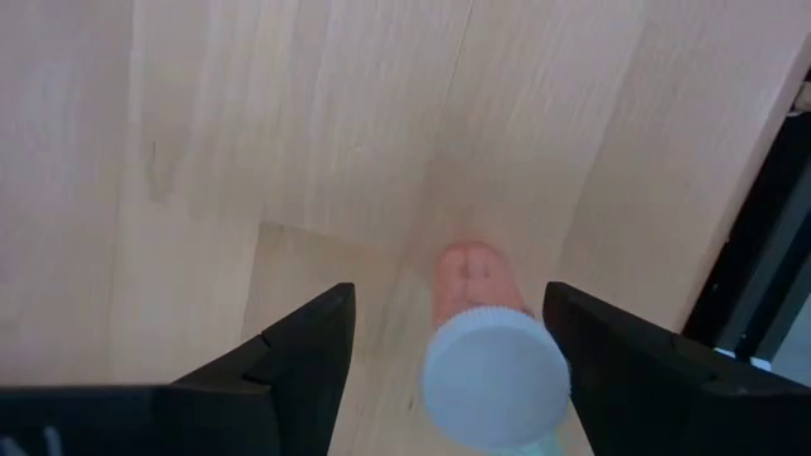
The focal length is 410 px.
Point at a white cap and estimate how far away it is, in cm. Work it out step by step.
Position in the image: (497, 369)
Edges: (423, 378), (568, 378)
Size in the image = 568 - 423 = 145 px
Real size: about 2.4 cm
Distance = focal length * real size / size in the image = 410 * 2.4 / 145 = 6.8 cm
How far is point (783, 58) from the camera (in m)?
0.111
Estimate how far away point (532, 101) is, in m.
0.117
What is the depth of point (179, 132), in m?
0.125
